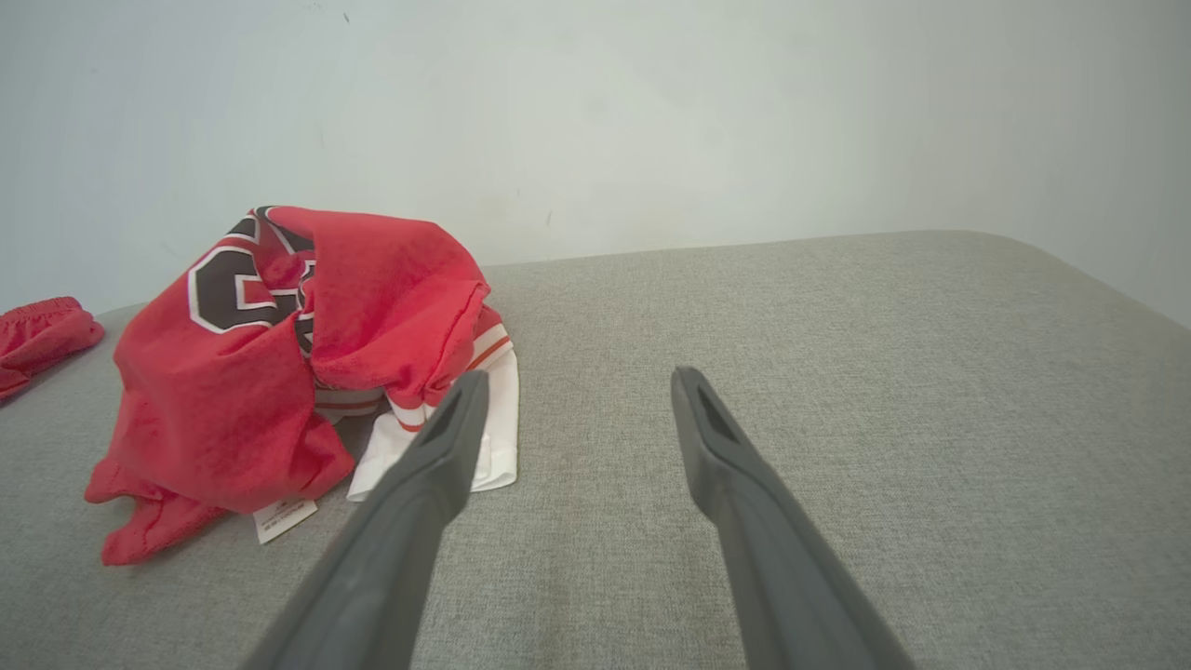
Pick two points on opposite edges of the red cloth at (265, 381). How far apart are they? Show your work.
Physical size ~ 11.3 cm
Endpoints: (181, 276), (341, 477)
Apparent size = sqrt((341 - 181)**2 + (477 - 276)**2) = 257 px
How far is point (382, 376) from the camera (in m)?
0.191
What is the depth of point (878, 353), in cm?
25.5
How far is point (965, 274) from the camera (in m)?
0.329
